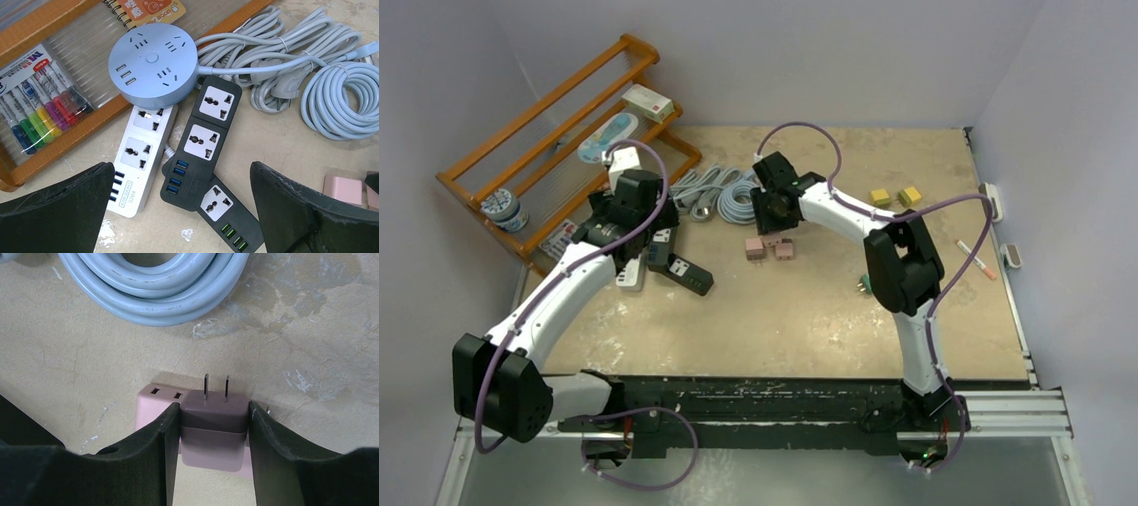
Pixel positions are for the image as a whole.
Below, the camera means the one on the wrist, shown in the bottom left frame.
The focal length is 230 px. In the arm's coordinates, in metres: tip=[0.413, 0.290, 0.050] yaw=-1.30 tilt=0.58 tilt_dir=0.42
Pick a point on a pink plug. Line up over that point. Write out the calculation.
Pink plug: pixel (215, 411)
Where the gripper would land: (215, 406)
Gap right in the image ≈ 0.002 m
Gap up in the image ≈ 0.005 m (as if seen from straight overhead; perspective puts the point's pixel below the landing spot)
Image right, in the arm's axes = (cos(yaw), sin(yaw)) = (cos(-1.30), sin(-1.30)) = (0.267, -0.964)
Image up, in the arm's axes = (-sin(yaw), cos(yaw)) = (0.964, 0.267)
Move = gap right × image right + gap up × image up = 0.002 × (0.267, -0.964) + 0.005 × (0.964, 0.267) = (0.005, -0.001) m
Goal = tip + move = (0.413, 0.290) + (0.005, -0.001) = (0.418, 0.289) m
Length of the move = √(0.005² + (-0.001)²) = 0.005 m
Already lined up (within 0.02 m)? 0.005 < 0.02, so yes
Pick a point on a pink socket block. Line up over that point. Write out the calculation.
Pink socket block: pixel (154, 403)
Where the gripper would land: (215, 406)
Gap right in the image ≈ -0.045 m
Gap up in the image ≈ -0.004 m
Image right, in the arm's axes = (cos(yaw), sin(yaw)) = (cos(-1.30), sin(-1.30)) = (0.267, -0.964)
Image up, in the arm's axes = (-sin(yaw), cos(yaw)) = (0.964, 0.267)
Move = gap right × image right + gap up × image up = -0.045 × (0.267, -0.964) + (-0.004) × (0.964, 0.267) = (-0.016, 0.042) m
Goal = tip + move = (0.413, 0.290) + (-0.016, 0.042) = (0.397, 0.332) m
Length of the move = √((-0.016)² + 0.042²) = 0.045 m
Already lined up (within 0.02 m)? 0.045 ≥ 0.02, so no
